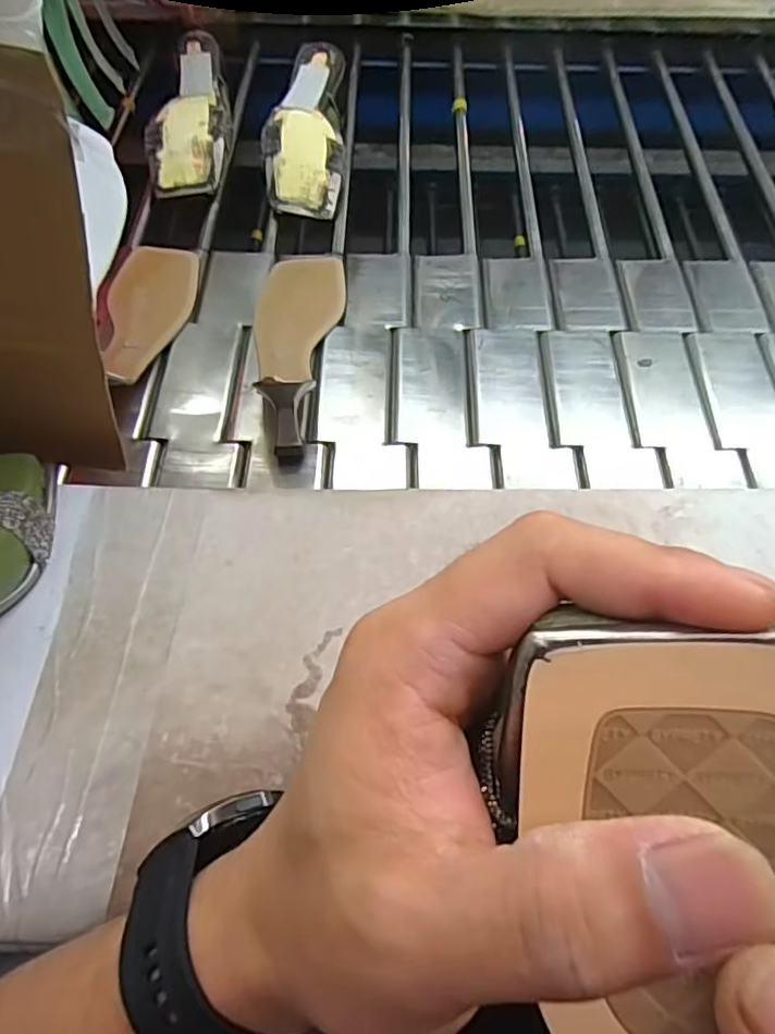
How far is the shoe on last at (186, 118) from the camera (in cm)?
67.8
